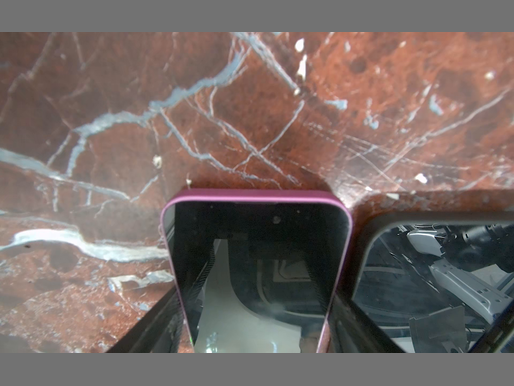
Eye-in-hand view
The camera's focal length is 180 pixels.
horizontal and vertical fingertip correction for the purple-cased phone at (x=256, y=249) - 0.001 m to the right, 0.033 m up
